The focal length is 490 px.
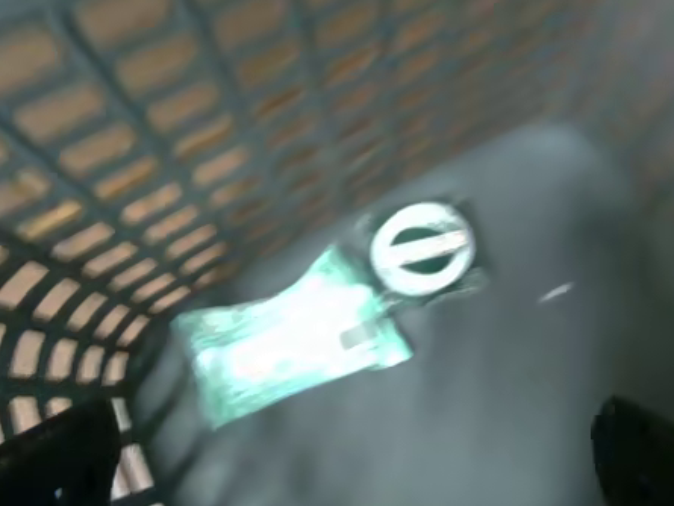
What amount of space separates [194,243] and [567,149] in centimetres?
26.0

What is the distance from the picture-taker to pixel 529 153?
1.133 ft

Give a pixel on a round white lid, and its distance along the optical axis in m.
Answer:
(420, 249), 0.306 m

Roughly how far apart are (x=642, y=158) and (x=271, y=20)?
0.256m

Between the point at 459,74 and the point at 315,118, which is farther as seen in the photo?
the point at 459,74

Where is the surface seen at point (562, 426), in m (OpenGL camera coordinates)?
(0.135, -0.104, -0.289)

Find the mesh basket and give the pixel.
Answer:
[93,100]

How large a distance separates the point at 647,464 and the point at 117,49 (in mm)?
178

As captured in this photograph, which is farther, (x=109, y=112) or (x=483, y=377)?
(x=483, y=377)

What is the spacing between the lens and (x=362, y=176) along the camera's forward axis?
30.1cm

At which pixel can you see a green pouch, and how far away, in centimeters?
(296,350), 29.0 centimeters

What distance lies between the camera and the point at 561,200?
334 millimetres

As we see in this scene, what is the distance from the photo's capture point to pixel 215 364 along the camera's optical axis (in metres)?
0.288

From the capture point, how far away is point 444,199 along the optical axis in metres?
0.338

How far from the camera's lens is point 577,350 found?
0.302 m

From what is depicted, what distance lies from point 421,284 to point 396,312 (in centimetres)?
3.1

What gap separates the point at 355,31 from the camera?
0.665ft

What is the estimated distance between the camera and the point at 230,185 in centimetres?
24.7

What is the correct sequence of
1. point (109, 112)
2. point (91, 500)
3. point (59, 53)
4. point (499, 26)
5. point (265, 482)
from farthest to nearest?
point (265, 482) → point (499, 26) → point (109, 112) → point (59, 53) → point (91, 500)

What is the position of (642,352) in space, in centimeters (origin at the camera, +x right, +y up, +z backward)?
(19.0, -6.2, -29.7)
